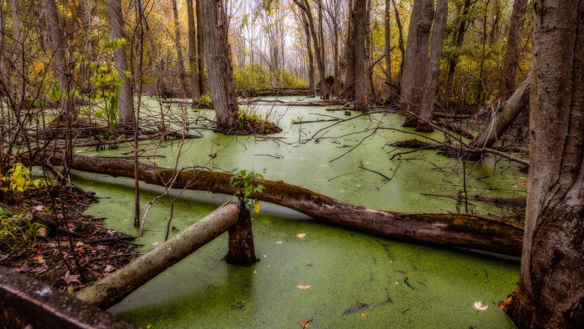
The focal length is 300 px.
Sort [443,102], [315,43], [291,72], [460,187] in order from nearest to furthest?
[460,187] < [443,102] < [315,43] < [291,72]

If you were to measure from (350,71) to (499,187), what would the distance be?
8.34 m

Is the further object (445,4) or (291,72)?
(291,72)

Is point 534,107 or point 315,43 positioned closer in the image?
point 534,107

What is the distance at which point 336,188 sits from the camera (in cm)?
312

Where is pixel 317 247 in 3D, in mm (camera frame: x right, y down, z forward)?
(174, 578, 2098)

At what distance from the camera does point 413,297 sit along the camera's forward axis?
1621 mm

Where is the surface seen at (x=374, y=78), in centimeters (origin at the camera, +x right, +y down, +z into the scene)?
(453, -474, 1659)

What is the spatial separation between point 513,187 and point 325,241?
2221 millimetres

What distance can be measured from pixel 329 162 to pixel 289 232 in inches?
73.0

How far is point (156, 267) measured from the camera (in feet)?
4.87

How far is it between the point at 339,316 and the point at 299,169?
93.2 inches

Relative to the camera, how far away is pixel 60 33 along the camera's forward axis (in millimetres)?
4469

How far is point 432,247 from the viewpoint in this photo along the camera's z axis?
2055mm

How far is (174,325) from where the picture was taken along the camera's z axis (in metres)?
1.43

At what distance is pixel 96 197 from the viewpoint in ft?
9.29

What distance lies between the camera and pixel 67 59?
4.68m

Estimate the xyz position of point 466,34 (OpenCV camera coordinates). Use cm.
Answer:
(667, -498, 1161)

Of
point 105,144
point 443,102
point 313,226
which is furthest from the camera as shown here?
point 443,102

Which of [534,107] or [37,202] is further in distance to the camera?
[37,202]

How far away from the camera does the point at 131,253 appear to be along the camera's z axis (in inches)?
76.4

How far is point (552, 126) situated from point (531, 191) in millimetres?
292

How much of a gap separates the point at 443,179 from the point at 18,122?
3.83m
